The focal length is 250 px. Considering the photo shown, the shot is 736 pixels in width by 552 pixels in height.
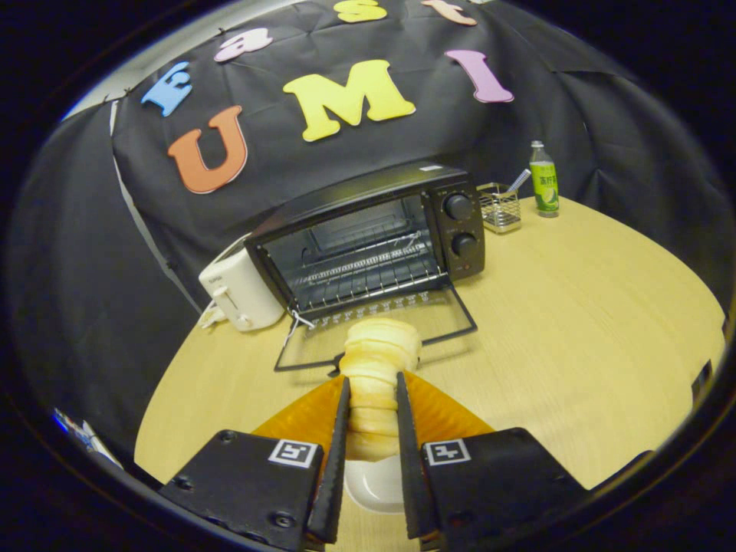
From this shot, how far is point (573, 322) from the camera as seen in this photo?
0.232m

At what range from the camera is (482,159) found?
637 millimetres

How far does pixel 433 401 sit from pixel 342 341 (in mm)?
272

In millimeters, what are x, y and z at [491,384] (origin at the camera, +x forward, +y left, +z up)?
(215, -132, -133)

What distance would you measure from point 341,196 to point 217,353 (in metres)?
0.432

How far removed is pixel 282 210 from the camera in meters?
0.430

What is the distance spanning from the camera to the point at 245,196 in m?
0.663

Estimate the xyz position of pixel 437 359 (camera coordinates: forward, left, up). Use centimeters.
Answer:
(27.8, -8.5, -11.7)

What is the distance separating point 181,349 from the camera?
1.590 ft

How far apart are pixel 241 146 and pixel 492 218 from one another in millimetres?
754

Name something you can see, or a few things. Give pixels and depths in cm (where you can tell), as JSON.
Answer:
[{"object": "black cloth wall", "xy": [70, 269]}, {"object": "pale ridged bread roll", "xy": [378, 368], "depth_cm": 13.0}, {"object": "light wood-grain bench", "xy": [566, 307], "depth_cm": 25.8}, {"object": "white pop-up toaster", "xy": [238, 291], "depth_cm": 39.3}, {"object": "green bottle", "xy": [544, 179], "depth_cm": 41.0}, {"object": "small wire mesh basket", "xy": [499, 208]}]

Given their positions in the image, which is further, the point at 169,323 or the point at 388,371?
the point at 169,323

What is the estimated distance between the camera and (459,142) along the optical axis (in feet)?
2.010

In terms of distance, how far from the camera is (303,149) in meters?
0.619

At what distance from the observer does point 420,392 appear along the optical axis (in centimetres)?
11.0

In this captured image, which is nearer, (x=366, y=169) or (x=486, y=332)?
(x=486, y=332)

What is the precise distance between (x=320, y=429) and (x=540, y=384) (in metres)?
0.233

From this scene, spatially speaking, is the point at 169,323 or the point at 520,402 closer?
the point at 520,402
